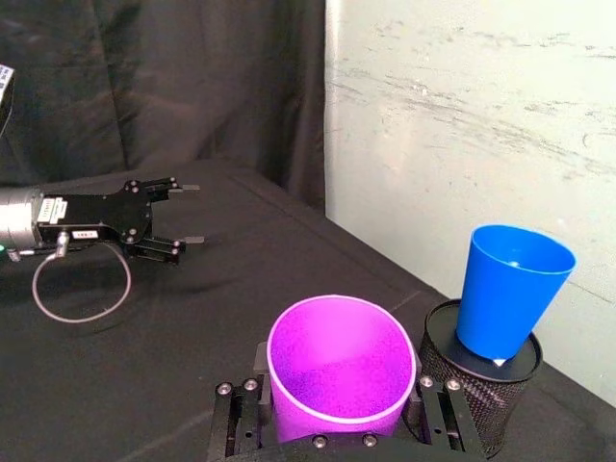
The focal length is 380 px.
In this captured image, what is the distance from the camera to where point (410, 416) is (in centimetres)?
14.2

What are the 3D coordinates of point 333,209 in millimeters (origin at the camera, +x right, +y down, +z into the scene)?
(77, -65, 1119)

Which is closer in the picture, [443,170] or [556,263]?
[556,263]

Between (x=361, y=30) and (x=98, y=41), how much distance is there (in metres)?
0.54

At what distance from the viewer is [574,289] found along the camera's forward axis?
1.976 ft

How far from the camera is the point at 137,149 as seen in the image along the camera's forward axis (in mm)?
807

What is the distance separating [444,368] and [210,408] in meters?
0.20

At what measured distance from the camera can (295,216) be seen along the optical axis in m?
0.65

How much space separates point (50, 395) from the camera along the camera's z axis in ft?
1.07

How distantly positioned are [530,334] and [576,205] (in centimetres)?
38.7

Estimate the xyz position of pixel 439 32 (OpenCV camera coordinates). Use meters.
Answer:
(0.243, -0.367, 0.692)

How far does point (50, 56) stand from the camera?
65.1 cm

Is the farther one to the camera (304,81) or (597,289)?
(304,81)

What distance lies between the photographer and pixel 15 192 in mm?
348

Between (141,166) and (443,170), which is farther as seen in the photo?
(141,166)

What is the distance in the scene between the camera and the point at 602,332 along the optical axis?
1.916 ft

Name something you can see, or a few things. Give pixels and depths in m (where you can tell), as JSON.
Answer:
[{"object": "purple cup", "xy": [339, 382], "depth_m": 0.171}, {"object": "blue cup", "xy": [510, 290], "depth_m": 0.231}, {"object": "black wire-mesh pen holder", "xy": [486, 395]}]

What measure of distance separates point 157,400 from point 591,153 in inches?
24.89
